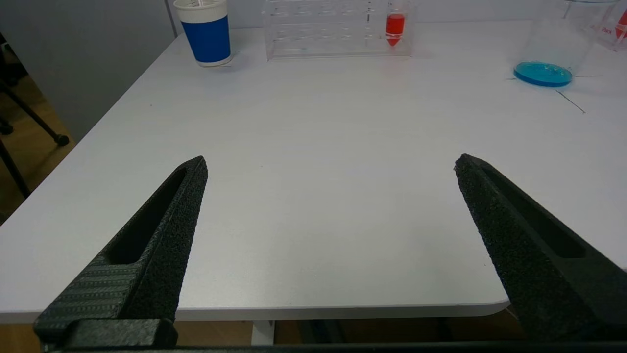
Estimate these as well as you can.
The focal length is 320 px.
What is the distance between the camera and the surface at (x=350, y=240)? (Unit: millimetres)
Approx. 252 mm.
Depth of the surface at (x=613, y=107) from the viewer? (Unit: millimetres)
Approx. 376 mm.
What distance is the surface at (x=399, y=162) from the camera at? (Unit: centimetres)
Approx. 31.9 cm.
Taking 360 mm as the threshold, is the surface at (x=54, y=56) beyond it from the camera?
Yes.
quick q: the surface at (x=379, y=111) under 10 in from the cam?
No.
